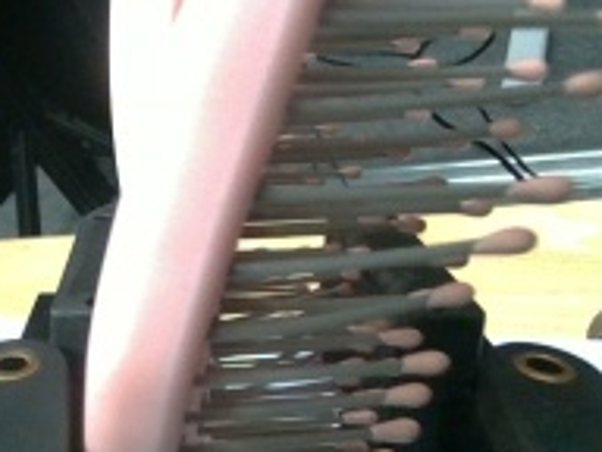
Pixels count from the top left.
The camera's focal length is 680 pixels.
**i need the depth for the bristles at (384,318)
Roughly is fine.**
The distance between the camera and the bristles at (384,318) comes out to 75 millimeters.

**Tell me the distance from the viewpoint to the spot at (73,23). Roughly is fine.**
The picture puts the spot at (73,23) at a depth of 1431 millimeters.

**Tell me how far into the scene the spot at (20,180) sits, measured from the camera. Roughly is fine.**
The picture puts the spot at (20,180) at a depth of 1400 millimeters.

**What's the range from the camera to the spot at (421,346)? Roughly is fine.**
The distance from the camera to the spot at (421,346) is 79 millimeters.

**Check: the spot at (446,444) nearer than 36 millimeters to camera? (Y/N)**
N

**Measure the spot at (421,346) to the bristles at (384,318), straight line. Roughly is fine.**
The distance of the spot at (421,346) from the bristles at (384,318) is about 7 millimeters.

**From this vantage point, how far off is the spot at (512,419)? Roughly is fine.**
Along the camera's viewing axis, the spot at (512,419) is 73 millimeters out.

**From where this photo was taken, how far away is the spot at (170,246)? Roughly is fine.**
The spot at (170,246) lies at roughly 57 millimeters from the camera.

